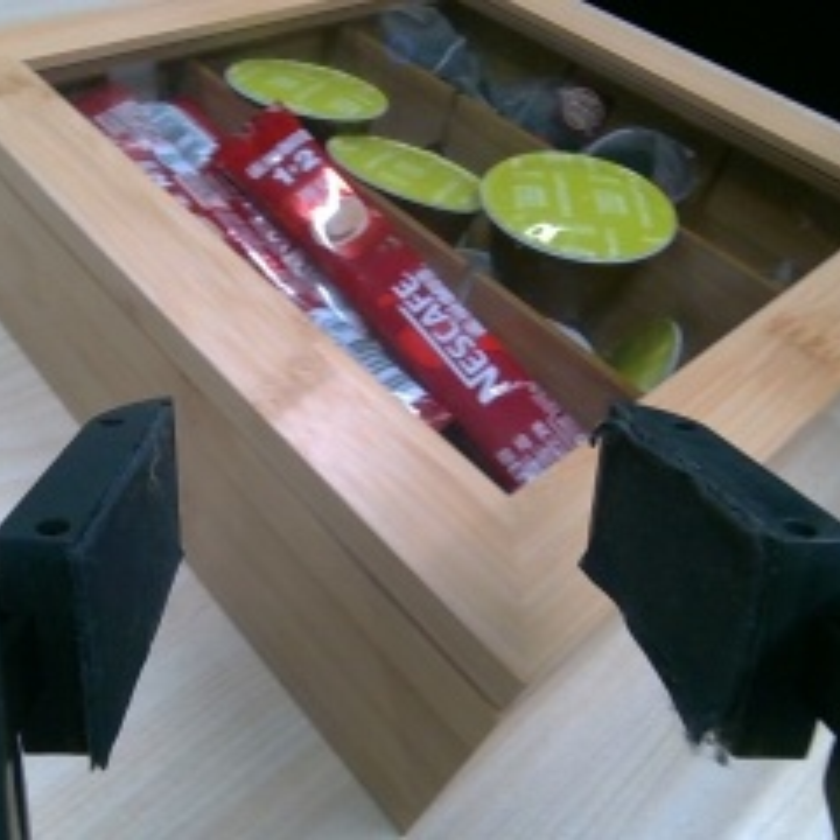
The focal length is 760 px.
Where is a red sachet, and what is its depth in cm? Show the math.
Location: (523, 432)
Endpoints: (369, 321), (428, 266)
Size in the image = √((428 - 369)² + (321 - 266)²) = 81 px
True size ≈ 2.1 cm
Depth = focal length · true size / size in the image = 760 · 2.1 / 81 = 19.7 cm
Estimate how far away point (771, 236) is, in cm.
25.8
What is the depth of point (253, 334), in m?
0.149
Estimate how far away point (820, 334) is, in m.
0.171
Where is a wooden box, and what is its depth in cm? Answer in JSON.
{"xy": [400, 586], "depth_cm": 12.3}
